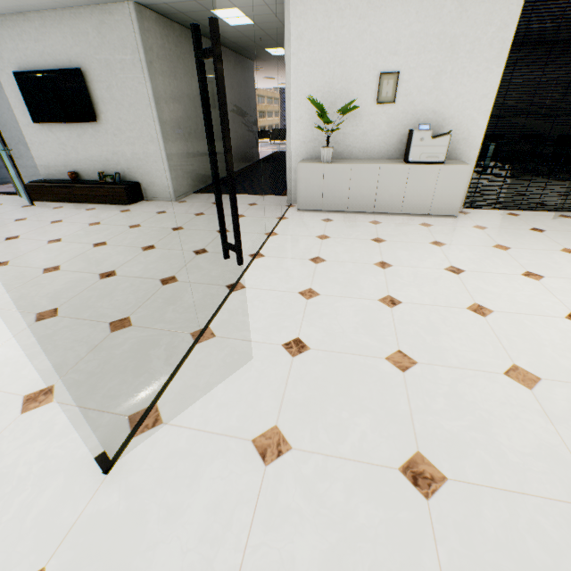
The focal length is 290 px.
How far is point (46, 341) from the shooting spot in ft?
7.37

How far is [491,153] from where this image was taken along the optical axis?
7.38m

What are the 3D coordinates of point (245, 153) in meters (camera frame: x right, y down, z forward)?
(-1.33, -4.42, 9.53)

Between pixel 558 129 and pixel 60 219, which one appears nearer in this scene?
pixel 60 219

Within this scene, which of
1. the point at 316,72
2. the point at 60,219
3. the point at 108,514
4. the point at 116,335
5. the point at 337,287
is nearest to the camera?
the point at 108,514

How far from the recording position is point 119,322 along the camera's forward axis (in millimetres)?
2436

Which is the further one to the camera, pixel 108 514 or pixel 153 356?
pixel 153 356

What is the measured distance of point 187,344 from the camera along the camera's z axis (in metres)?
2.18

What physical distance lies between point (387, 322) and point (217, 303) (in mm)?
1514

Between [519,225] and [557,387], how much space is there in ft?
11.4

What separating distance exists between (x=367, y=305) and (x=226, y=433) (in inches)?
62.9

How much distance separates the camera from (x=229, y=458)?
1.46m

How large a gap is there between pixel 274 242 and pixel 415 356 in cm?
242

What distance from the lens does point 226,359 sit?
204 cm

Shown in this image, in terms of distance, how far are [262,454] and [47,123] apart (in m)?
7.33

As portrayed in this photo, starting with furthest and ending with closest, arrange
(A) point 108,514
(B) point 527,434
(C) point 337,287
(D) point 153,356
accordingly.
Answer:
(C) point 337,287
(D) point 153,356
(B) point 527,434
(A) point 108,514

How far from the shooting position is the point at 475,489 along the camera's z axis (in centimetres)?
132

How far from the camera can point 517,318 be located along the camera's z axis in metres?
2.38

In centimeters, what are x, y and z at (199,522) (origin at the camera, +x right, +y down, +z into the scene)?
(-37, 102, 123)

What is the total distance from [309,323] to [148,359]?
1245 millimetres

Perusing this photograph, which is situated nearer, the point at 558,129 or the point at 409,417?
the point at 409,417

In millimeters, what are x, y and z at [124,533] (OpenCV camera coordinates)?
(-678, 1042, 1201)

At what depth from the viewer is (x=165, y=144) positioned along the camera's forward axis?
5379 mm
